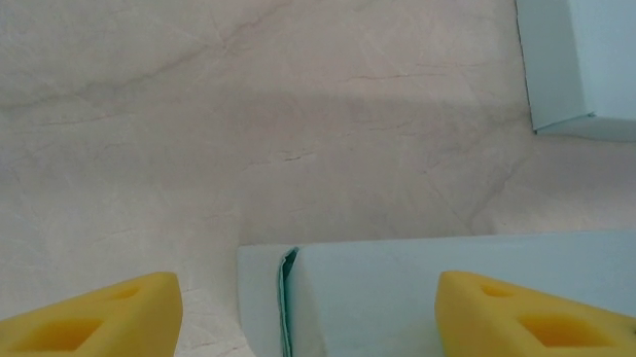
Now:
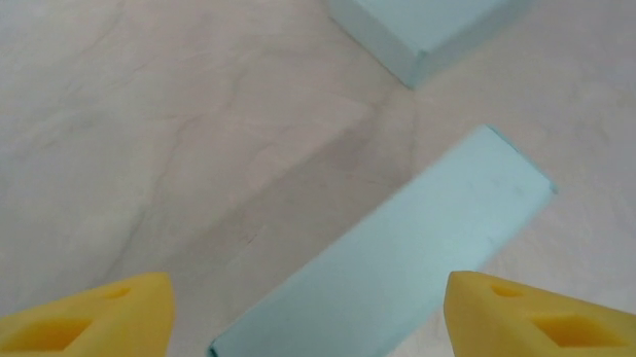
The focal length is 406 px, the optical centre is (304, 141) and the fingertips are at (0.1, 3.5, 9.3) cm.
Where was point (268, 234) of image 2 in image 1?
[311, 165]
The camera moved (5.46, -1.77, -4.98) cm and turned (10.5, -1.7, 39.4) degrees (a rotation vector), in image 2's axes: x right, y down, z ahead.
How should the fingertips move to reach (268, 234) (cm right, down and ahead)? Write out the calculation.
Match in image 1: (311, 165)
Lens distortion: small
Without the rotation = (311, 165) rotated by (-10.5, 1.7, -39.4) degrees = (362, 221)
Shift in x = 362 - 268 = 94 px
Pixels from centre = 362 - 304 = 58 px
Depth = (focal length * move right - pixels from centre * move ahead) / shift = (406 * 5.46 - 58 * (-4.98)) / 94 = (2216.76 - (-288.84)) / 94 = 2505.6 / 94 = 26.7 cm
Right of the camera = (x - centre x) * depth / focal length = (268 - 304) * 26.7 / 406 = -2.4 cm
Down from the camera = (y - centre y) * depth / focal length = (234 - 141) * 26.7 / 406 = 6.1 cm
Offset = (right, down, depth) - fingertips = (-2.4, 6.1, 26.7) - (0.1, 3.5, 9.3) = (-2.5, 2.6, 17.4) cm
Between the fingers? no
